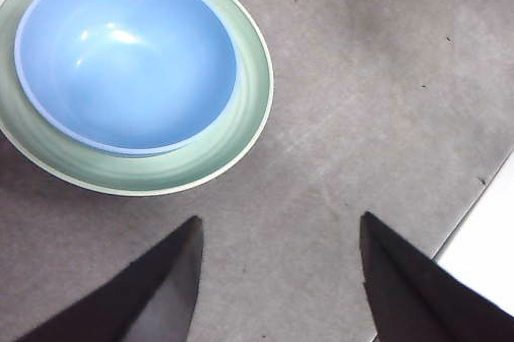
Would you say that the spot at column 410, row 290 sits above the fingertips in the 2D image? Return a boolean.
false

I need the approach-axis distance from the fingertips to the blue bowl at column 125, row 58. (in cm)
about 23.5cm

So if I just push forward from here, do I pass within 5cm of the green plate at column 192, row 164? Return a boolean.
false

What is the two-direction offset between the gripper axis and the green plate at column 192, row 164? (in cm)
left by 6.4cm, then down by 7.2cm

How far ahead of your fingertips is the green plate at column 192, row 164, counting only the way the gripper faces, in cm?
about 18.4cm

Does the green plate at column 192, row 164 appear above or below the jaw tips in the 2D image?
above

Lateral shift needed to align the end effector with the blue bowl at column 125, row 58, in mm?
left by 119mm

